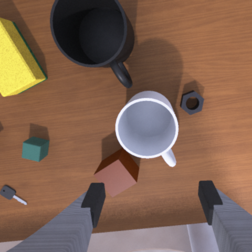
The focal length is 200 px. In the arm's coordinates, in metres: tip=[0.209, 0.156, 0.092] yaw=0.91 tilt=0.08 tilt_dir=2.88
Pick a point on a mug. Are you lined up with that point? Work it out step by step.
Mug: pixel (148, 126)
Going straight down, the gripper lands at: (154, 123)
Gap right in the image ≈ -0.010 m
Gap up in the image ≈ -0.005 m
Image right, in the arm's axes = (cos(yaw), sin(yaw)) = (cos(0.91), sin(0.91)) = (0.614, 0.790)
Image up, in the arm's axes = (-sin(yaw), cos(yaw)) = (-0.790, 0.614)
Move = gap right × image right + gap up × image up = -0.010 × (0.614, 0.790) + (-0.005) × (-0.790, 0.614) = (-0.002, -0.011) m
Goal = tip + move = (0.209, 0.156) + (-0.002, -0.011) = (0.207, 0.145) m
Distance to move = √((-0.002)² + (-0.011)²) = 0.011 m
Lined up (within 0.02 m)? 0.011 < 0.02, so yes
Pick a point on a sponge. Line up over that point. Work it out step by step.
Sponge: pixel (5, 56)
Going straight down, the gripper lands at: (154, 123)
Gap right in the image ≈ -0.200 m
Gap up in the image ≈ 0.106 m
Image right, in the arm's axes = (cos(yaw), sin(yaw)) = (cos(0.91), sin(0.91)) = (0.614, 0.790)
Image up, in the arm's axes = (-sin(yaw), cos(yaw)) = (-0.790, 0.614)
Move = gap right × image right + gap up × image up = -0.200 × (0.614, 0.790) + 0.106 × (-0.790, 0.614) = (-0.207, -0.093) m
Goal = tip + move = (0.209, 0.156) + (-0.207, -0.093) = (0.002, 0.063) m
Distance to move = √((-0.207)² + (-0.093)²) = 0.227 m
Lined up already (within 0.02 m)? 0.227 ≥ 0.02, so no
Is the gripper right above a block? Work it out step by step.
Block: pixel (117, 172)
Going straight down, the gripper lands at: (154, 123)
Gap right in the image ≈ -0.056 m
Gap up in the image ≈ -0.064 m
Image right, in the arm's axes = (cos(yaw), sin(yaw)) = (cos(0.91), sin(0.91)) = (0.614, 0.790)
Image up, in the arm's axes = (-sin(yaw), cos(yaw)) = (-0.790, 0.614)
Move = gap right × image right + gap up × image up = -0.056 × (0.614, 0.790) + (-0.064) × (-0.790, 0.614) = (0.016, -0.084) m
Goal = tip + move = (0.209, 0.156) + (0.016, -0.084) = (0.225, 0.072) m
Distance to move = √(0.016² + (-0.084)²) = 0.086 m
Lined up (within 0.02 m)? 0.086 ≥ 0.02, so no
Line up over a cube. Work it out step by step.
Cube: pixel (35, 148)
Going straight down, the gripper lands at: (154, 123)
Gap right in the image ≈ -0.189 m
Gap up in the image ≈ -0.033 m
Image right, in the arm's axes = (cos(yaw), sin(yaw)) = (cos(0.91), sin(0.91)) = (0.614, 0.790)
Image up, in the arm's axes = (-sin(yaw), cos(yaw)) = (-0.790, 0.614)
Move = gap right × image right + gap up × image up = -0.189 × (0.614, 0.790) + (-0.033) × (-0.790, 0.614) = (-0.090, -0.170) m
Goal = tip + move = (0.209, 0.156) + (-0.090, -0.170) = (0.119, -0.014) m
Distance to move = √((-0.090)² + (-0.170)²) = 0.192 m
Lined up already (within 0.02 m)? 0.192 ≥ 0.02, so no
